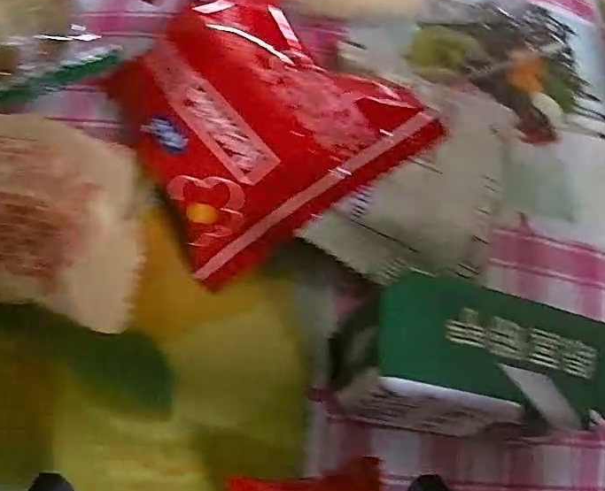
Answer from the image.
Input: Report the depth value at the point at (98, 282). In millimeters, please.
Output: About 106 mm.
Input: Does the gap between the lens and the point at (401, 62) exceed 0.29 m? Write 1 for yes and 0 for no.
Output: 0
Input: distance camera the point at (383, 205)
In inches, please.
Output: About 6 in.
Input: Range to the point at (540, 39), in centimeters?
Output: About 21 cm.
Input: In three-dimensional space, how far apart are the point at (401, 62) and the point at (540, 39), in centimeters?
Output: About 7 cm.
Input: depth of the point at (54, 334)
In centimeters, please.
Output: About 13 cm.
